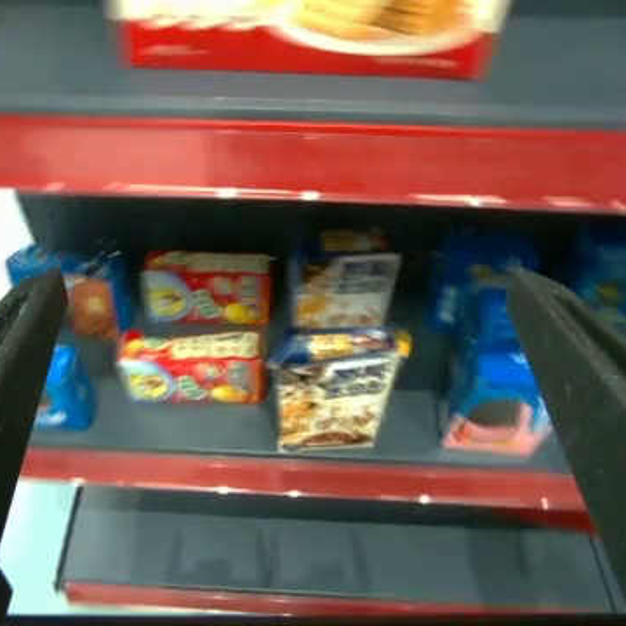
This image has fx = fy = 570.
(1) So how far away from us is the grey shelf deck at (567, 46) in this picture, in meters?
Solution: The camera is 0.327m from the grey shelf deck at (567, 46).
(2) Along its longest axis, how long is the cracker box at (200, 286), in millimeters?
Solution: It comes to about 147mm.
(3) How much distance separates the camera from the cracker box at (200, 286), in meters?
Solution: Estimated at 0.653m.
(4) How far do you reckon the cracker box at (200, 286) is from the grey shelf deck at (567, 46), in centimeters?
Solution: Just about 42.1cm.
